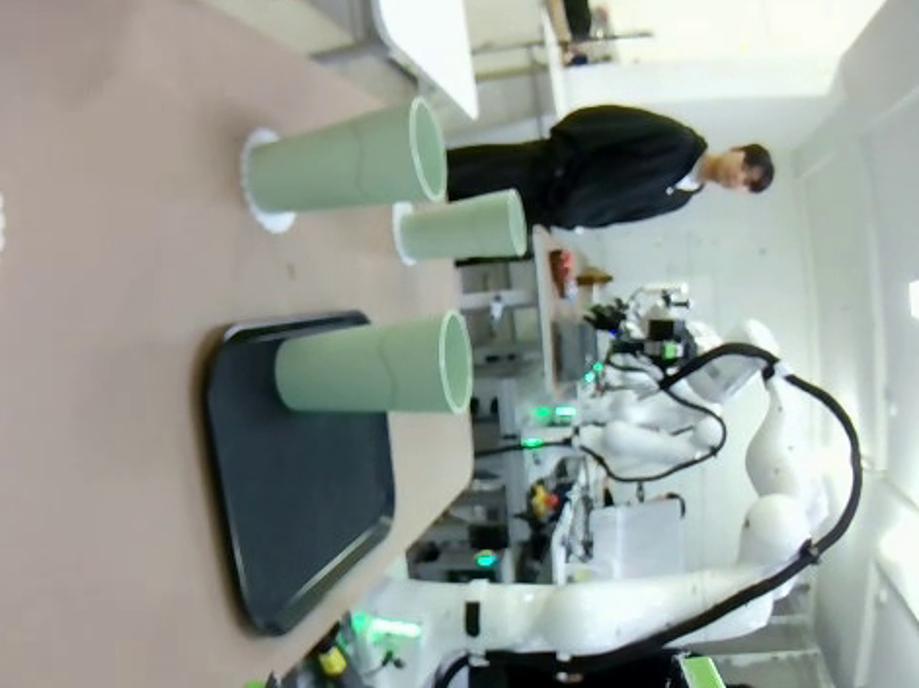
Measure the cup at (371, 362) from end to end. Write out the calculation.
Actual size ≈ 17.5 cm
Opposite edges: (276, 362), (471, 362)
Size in pixels = 471 - 276 = 195 px
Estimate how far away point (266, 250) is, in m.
0.62
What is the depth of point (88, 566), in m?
0.40
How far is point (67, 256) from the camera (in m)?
0.39
